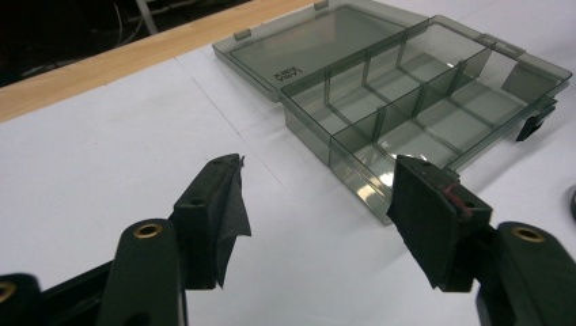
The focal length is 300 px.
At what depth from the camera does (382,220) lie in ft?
0.678

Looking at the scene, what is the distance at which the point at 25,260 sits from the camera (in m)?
0.200

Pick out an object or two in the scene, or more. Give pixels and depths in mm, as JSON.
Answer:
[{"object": "box", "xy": [415, 107], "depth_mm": 254}]

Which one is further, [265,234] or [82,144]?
[82,144]

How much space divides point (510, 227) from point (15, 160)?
345 mm

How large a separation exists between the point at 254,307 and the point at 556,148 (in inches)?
10.58

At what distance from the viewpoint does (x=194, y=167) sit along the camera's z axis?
0.244m

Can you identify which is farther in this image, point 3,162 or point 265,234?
point 3,162

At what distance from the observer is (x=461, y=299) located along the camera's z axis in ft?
0.578

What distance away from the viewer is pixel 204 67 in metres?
0.329

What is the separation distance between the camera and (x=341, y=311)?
0.174 m

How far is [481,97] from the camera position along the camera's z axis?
0.279 meters

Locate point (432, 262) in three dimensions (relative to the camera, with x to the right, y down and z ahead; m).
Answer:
(0.039, 0.027, 0.079)

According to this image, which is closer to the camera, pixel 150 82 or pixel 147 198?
pixel 147 198

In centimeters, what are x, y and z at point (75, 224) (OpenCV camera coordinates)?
(-15.7, 4.5, 21.6)

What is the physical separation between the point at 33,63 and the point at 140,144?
5.283ft

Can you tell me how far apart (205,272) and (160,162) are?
0.196 meters

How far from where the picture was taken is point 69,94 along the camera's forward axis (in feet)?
1.111
